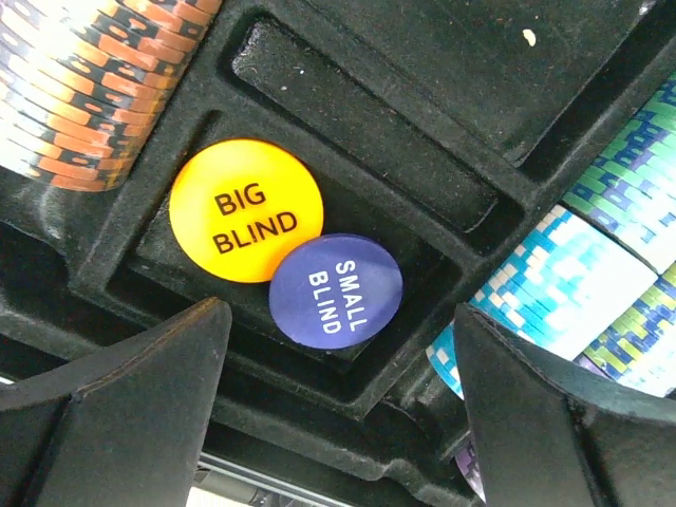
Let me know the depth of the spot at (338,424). It's 6.5 in away.
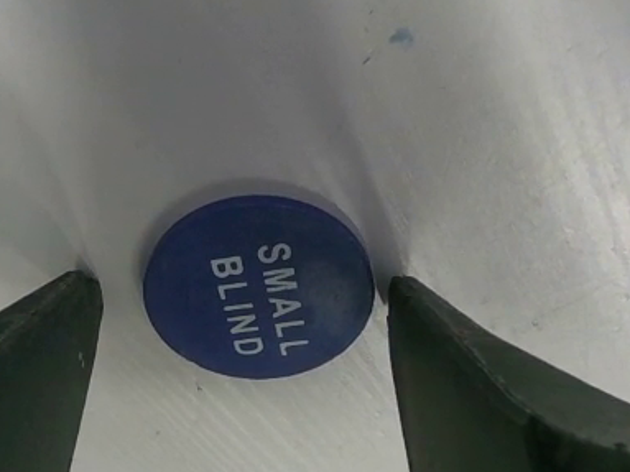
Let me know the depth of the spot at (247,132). It's 5.1 in away.
